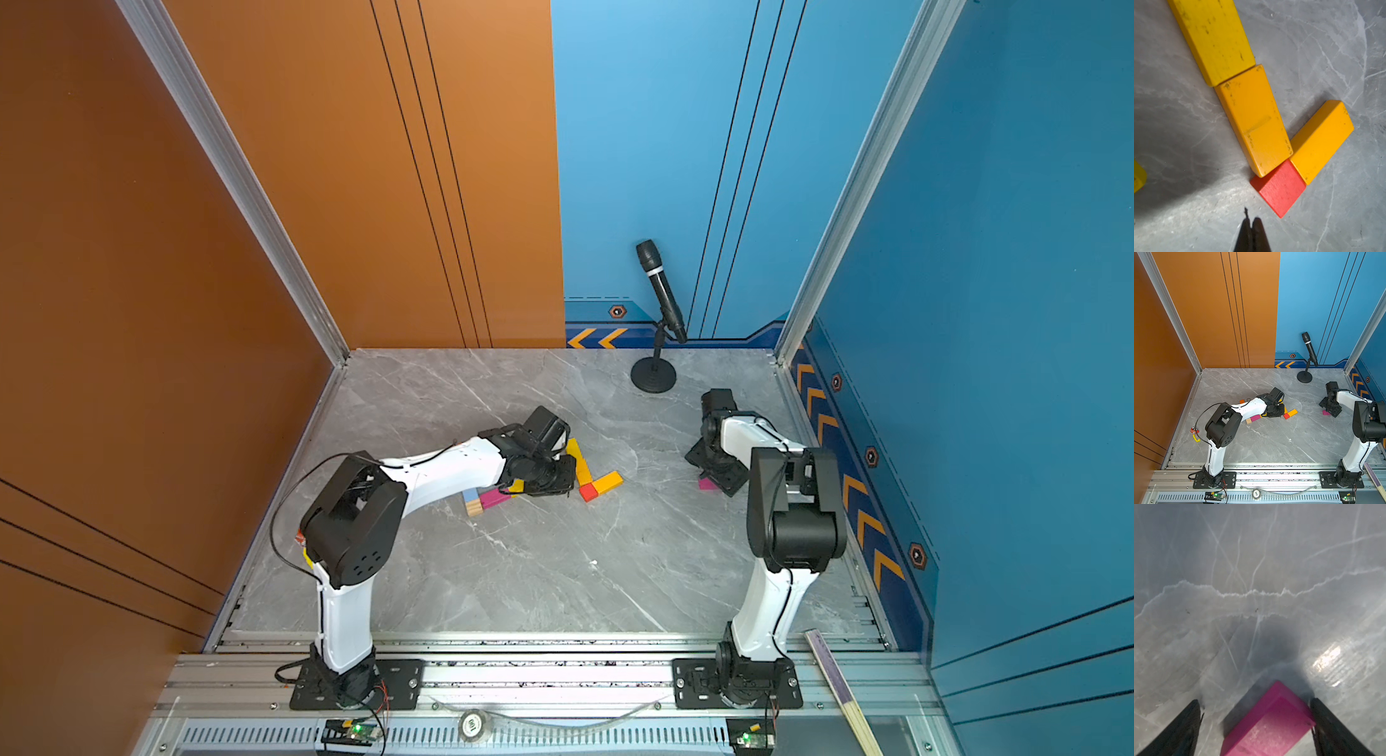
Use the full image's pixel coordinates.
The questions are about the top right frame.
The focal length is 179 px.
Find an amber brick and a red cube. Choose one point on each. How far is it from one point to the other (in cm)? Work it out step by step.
Amber brick: at (1253, 119), depth ~ 10.9 cm
Red cube: at (1279, 188), depth ~ 12.6 cm
Difference in the image plane ~ 4.8 cm
Depth difference = 12.6 - 10.9 = 1.7 cm
Distance = sqrt(difference in the image plane**2 + depth difference**2) = sqrt(4.8**2 + 1.7**2) = 5.1 cm
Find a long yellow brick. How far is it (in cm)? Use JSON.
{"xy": [1208, 22], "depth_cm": 9.0}
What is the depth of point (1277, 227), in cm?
14.9
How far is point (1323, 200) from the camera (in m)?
0.17
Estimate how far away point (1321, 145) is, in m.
0.14
